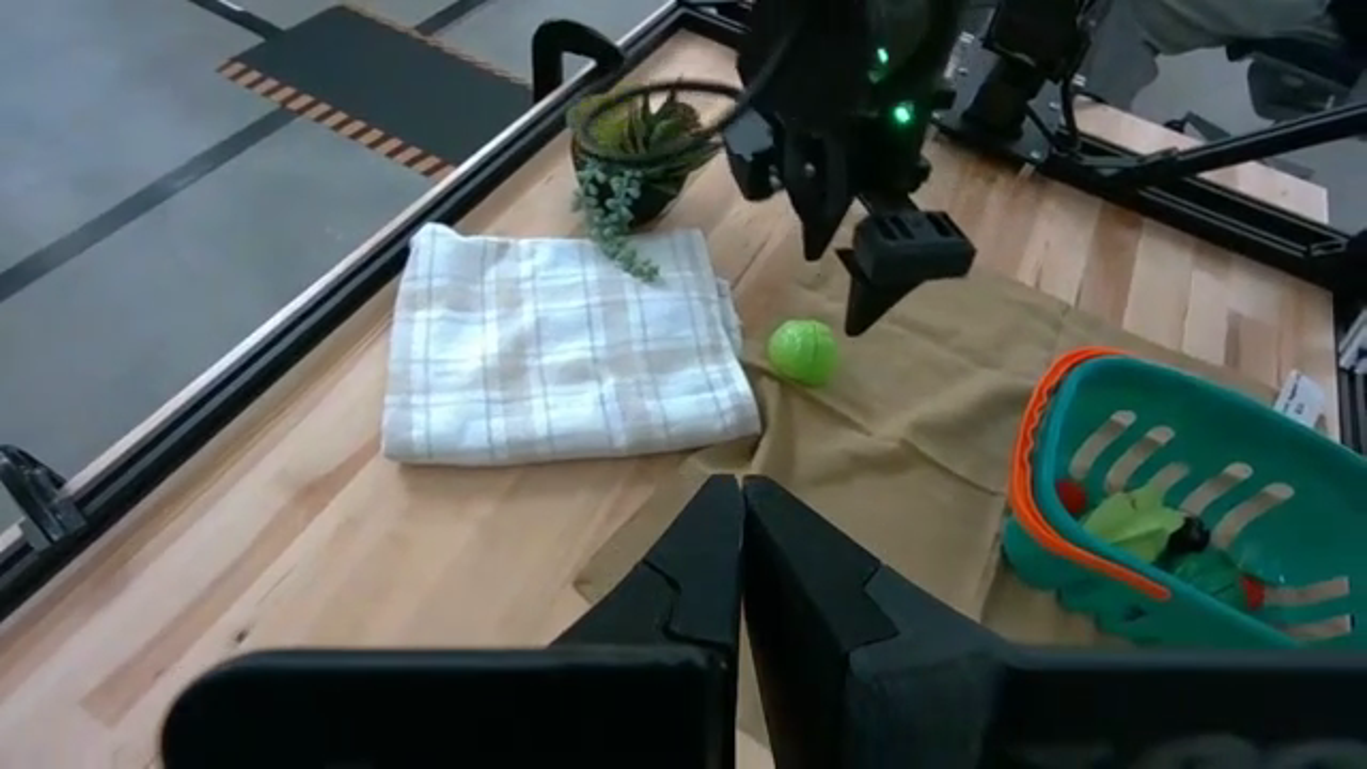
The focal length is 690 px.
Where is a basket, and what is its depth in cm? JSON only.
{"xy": [1133, 426], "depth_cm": 47.9}
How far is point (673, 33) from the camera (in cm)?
78.9
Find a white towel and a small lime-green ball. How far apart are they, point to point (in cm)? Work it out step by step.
White towel: pixel (562, 362), depth ≈ 49.3 cm
Small lime-green ball: pixel (804, 355), depth ≈ 50.4 cm
Offset in the image plane ≈ 17.3 cm
Depth offset = 50.4 − 49.3 = 1.1 cm
Total distance = √(offset in the image plane² + depth offset²) = √(17.3² + 1.1²) = 17.3 cm
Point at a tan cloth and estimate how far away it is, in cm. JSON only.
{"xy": [885, 447], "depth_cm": 50.0}
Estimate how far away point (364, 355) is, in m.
0.500
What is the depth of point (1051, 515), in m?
0.384
